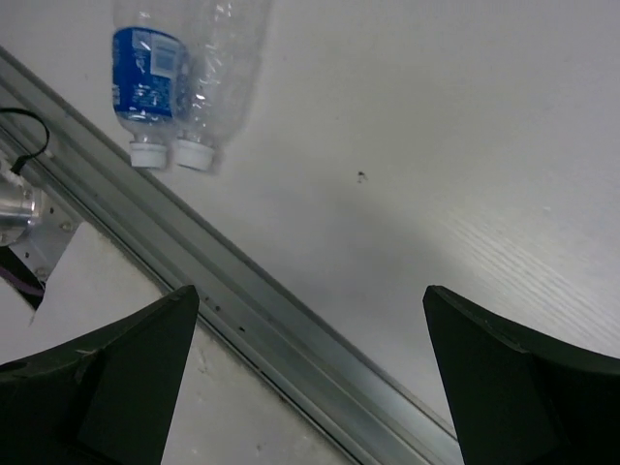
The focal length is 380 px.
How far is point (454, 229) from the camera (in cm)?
28.7
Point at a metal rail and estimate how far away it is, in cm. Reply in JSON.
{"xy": [364, 412], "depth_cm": 30.6}
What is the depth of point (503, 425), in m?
0.089
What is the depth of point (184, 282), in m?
0.369
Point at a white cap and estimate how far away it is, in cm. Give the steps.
Location: (147, 155)
Edge pixels: (131, 155), (165, 155)
Size in pixels = 165 - 131 = 34 px
Real size ≈ 2.9 cm
Depth = focal length * real size / size in pixels = 380 * 2.9 / 34 = 32.4 cm
